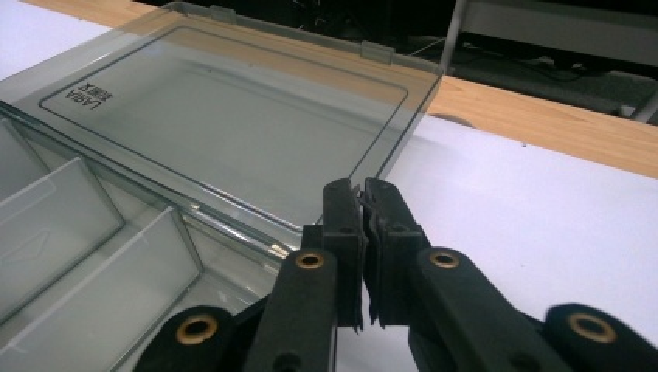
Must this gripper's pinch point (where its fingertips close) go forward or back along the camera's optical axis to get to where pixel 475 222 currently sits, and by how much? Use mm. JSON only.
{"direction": "forward", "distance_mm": 50}

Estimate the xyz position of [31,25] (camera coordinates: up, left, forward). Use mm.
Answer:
(149, 274, 311)

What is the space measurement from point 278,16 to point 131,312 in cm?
146.4

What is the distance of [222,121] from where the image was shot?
0.680ft

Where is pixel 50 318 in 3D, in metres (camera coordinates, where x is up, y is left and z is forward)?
(-0.034, 0.071, 0.085)

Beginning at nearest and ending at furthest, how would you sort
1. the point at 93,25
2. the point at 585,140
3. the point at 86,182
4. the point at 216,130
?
the point at 86,182 < the point at 216,130 < the point at 585,140 < the point at 93,25

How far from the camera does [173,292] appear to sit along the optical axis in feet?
0.398

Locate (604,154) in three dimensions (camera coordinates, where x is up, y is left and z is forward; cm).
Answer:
(2.2, -18.8, 22.8)

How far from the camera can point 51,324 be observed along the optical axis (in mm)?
86

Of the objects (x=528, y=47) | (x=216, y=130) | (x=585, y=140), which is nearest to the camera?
(x=216, y=130)

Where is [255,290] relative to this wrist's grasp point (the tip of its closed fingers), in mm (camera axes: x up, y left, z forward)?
(-33, 37, 16)

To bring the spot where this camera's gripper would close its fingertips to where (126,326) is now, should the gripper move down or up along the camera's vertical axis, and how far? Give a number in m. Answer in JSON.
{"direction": "down", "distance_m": 0.039}

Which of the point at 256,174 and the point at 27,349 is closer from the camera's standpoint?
the point at 27,349

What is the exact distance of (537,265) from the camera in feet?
0.480

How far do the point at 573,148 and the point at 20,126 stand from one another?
0.311 m

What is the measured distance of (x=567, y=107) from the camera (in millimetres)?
267

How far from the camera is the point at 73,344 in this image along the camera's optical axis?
0.093 meters

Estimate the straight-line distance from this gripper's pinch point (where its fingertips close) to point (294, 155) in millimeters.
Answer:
84

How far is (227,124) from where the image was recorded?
0.205 metres

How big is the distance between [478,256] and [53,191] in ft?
0.558

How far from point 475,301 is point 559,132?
0.242 m

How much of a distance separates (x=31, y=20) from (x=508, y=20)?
1.493 m

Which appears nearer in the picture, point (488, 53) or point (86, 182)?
point (86, 182)

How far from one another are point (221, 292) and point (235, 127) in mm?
106

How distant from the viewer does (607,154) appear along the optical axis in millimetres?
228

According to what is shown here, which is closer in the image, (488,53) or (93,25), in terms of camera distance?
(93,25)

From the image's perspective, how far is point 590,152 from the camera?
229 mm
